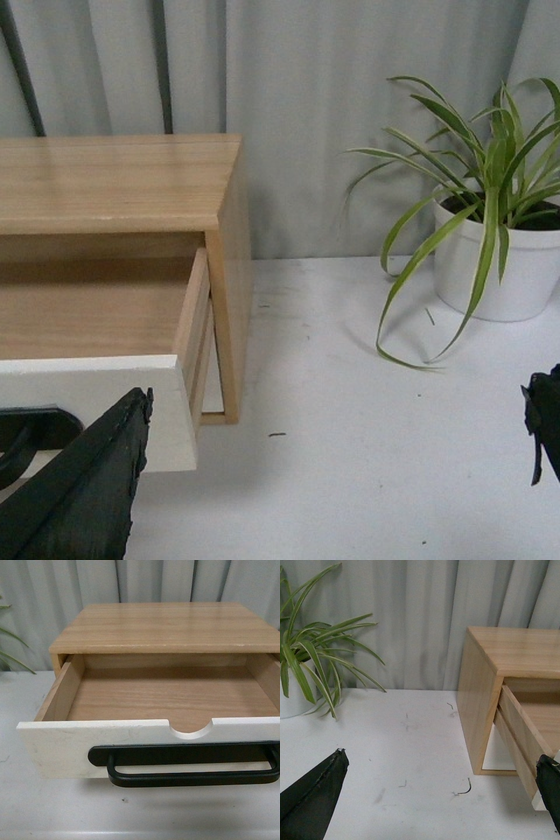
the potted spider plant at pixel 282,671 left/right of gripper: Left.
